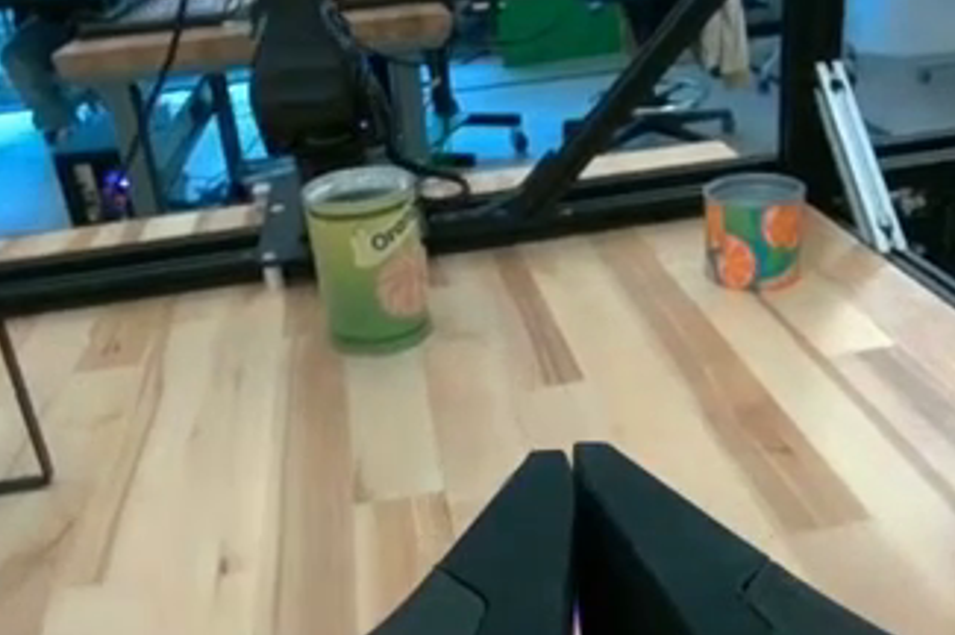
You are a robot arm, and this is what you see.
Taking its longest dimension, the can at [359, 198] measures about 114 millimeters.
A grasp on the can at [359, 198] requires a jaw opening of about 66 millimeters.
